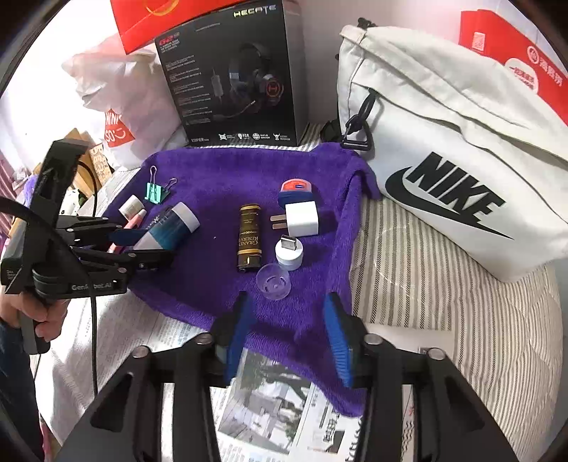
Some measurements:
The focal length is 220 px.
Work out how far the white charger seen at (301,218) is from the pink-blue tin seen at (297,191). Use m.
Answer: 0.041
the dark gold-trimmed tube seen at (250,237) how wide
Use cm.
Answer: 2.2
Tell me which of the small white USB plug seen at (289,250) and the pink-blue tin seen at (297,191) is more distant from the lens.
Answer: pink-blue tin
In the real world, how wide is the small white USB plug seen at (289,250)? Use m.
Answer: 0.023
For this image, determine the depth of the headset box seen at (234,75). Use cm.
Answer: 23.0
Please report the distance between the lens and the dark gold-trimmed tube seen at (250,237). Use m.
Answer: 0.206
